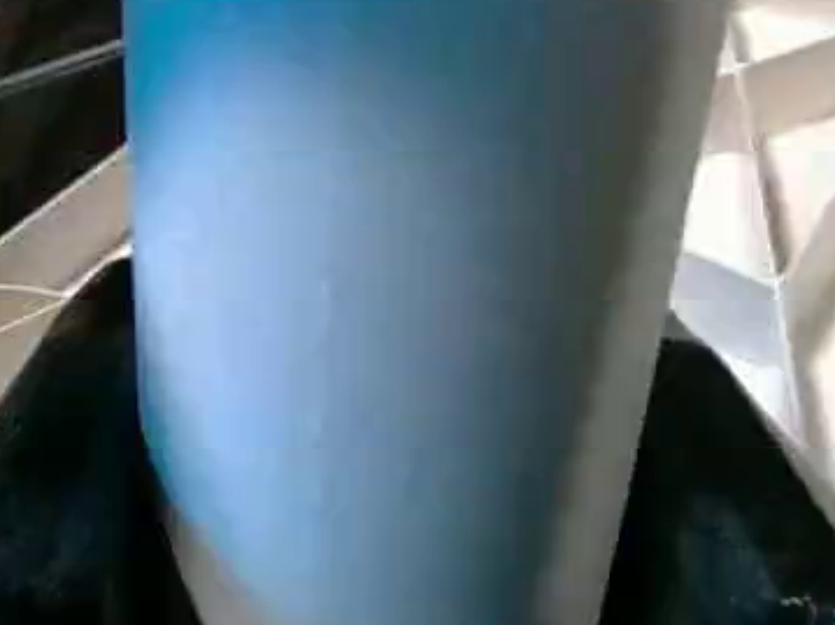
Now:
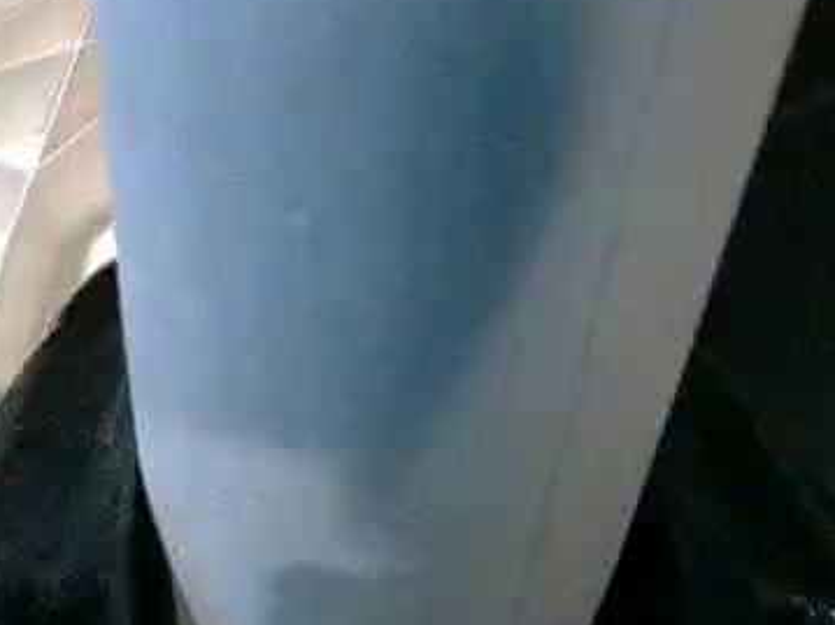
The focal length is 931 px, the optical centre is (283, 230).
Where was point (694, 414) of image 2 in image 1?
on the gripper
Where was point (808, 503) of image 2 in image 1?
on the gripper
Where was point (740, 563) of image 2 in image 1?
on the gripper
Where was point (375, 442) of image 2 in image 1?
out of view
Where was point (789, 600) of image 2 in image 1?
on the gripper
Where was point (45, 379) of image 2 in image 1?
on the gripper
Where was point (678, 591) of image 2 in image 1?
on the gripper
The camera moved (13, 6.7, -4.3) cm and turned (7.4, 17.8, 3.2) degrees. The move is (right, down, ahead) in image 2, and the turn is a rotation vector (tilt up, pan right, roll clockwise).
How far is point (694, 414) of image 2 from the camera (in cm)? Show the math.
Match in image 1: it moves with the camera, so can't triangulate
Estimated depth ≈ 7.2 cm
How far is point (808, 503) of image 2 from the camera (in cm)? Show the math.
Match in image 1: it moves with the camera, so can't triangulate
Estimated depth ≈ 6.6 cm
